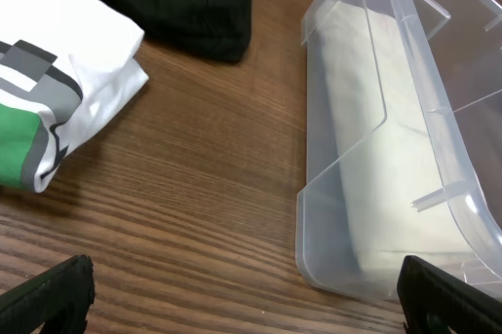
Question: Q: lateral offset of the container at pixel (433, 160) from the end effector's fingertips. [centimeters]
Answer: Just about 8.4 centimeters to the right.

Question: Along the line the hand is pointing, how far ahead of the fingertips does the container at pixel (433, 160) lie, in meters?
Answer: Close to 0.057 meters.

